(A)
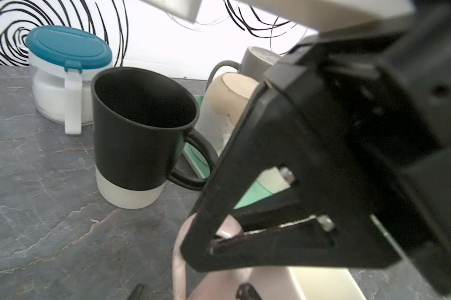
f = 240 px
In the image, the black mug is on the left.
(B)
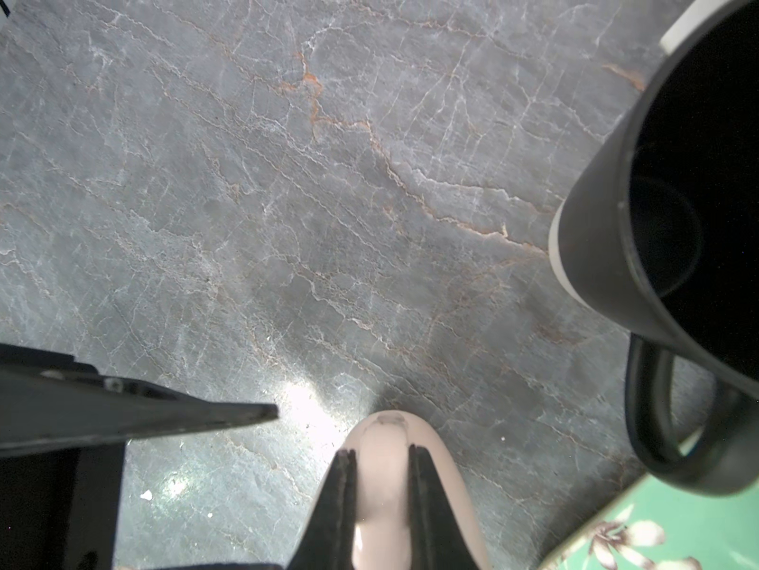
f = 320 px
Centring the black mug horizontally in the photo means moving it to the left.
